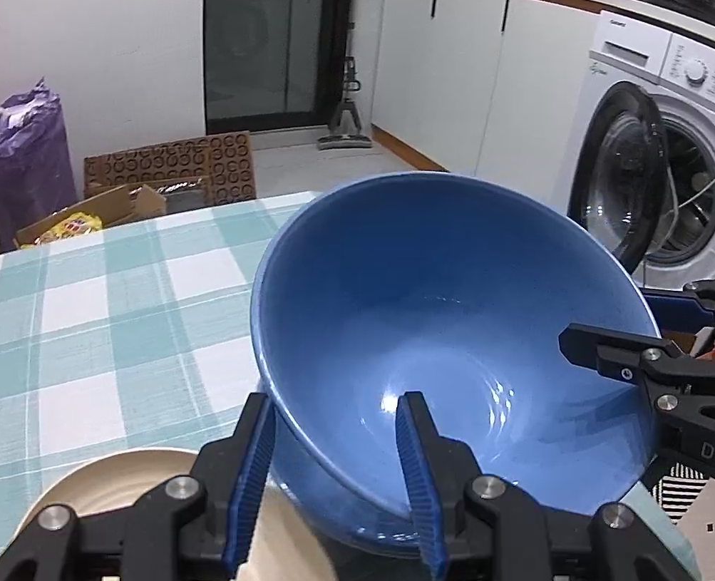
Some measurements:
distance from camera to the surface at (x=55, y=320) in centimetres? Roughly is fine. Just the number.
37
Depth to the surface at (x=428, y=174), please. Measure in centimetres. Roughly is fine. Just the number.
21
Checking: how far is the surface at (x=192, y=85) from my camera right now in centimetres? Roughly is fine. Just the number.
106
Depth estimate for the surface at (x=434, y=261), please. Measure in centimetres. Roughly is fine. Just the number.
23
Looking at this photo, what's the depth of the surface at (x=223, y=67) in centimetres? Roughly is fine. Just the number.
166
What is the distance between the surface at (x=434, y=261) and the surface at (x=428, y=174), measured point to point in centimetres? Roughly is fine. Just the number.
5
depth from camera for the surface at (x=311, y=549)
Measure in centimetres. Roughly is fine. Just the number.
21
